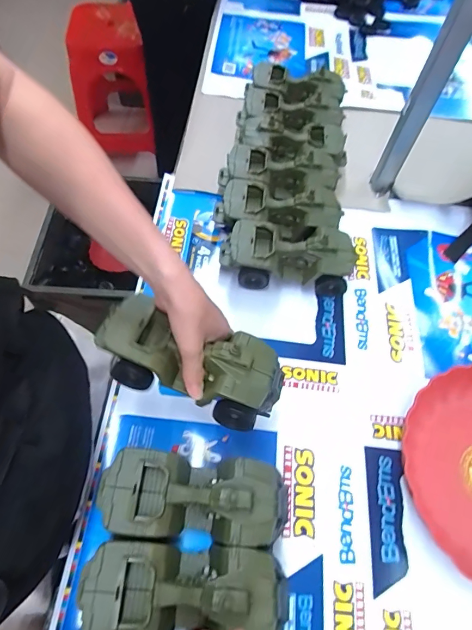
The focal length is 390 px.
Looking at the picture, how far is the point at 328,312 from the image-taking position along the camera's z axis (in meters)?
0.577

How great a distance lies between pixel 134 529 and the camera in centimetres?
37.6

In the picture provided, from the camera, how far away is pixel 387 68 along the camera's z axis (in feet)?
3.317

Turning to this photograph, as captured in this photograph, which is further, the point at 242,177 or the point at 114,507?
the point at 242,177

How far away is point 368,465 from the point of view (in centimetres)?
47.7

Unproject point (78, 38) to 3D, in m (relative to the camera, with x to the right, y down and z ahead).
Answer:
(-0.530, -0.929, 1.281)

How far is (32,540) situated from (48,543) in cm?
1.3

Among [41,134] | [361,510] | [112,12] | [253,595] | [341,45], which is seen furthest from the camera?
[112,12]

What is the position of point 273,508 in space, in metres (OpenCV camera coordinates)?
(0.037, 0.192, 0.392)

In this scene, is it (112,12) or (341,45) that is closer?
(341,45)

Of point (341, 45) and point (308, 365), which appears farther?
point (341, 45)

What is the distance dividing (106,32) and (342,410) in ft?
4.759

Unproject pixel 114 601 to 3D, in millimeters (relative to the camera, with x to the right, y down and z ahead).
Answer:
(-108, 254, 350)

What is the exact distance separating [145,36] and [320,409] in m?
1.113

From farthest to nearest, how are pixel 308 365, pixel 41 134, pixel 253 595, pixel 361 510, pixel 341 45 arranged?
pixel 341 45, pixel 308 365, pixel 361 510, pixel 253 595, pixel 41 134

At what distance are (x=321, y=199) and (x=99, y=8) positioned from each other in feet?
4.119

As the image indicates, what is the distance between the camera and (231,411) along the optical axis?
15.39 inches

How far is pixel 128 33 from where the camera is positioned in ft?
4.213

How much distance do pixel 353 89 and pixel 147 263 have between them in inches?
28.30

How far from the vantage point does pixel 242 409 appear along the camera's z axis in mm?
386

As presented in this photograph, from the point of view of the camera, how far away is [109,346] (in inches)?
14.58

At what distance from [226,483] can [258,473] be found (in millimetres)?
35

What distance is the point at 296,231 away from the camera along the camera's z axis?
0.609 m
